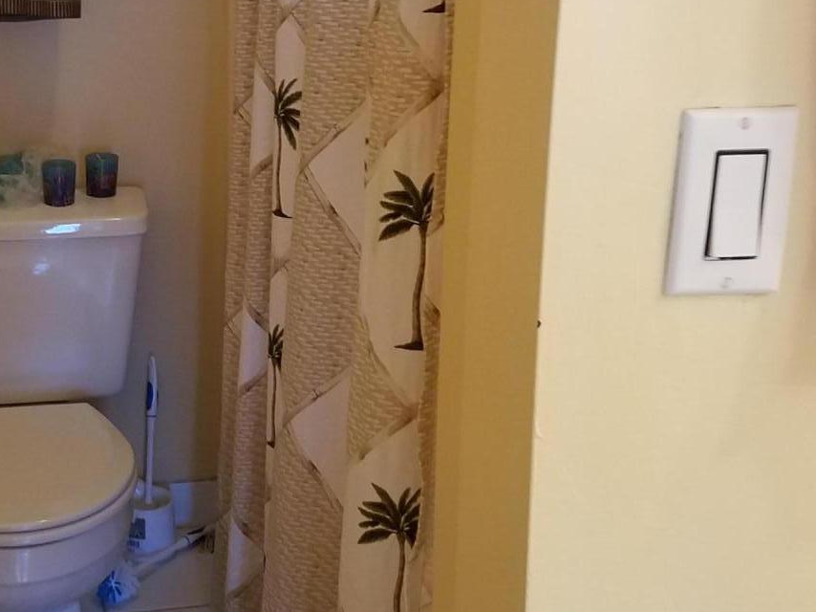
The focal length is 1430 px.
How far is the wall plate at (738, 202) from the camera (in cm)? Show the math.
Opposite edges: (740, 109), (721, 296)
True size ≈ 11.1 cm
Apparent size = √((740 − 721)² + (296 − 109)²) = 188 px
Depth = focal length × true size / apparent size = 1430 × 11.1 / 188 = 84.4 cm
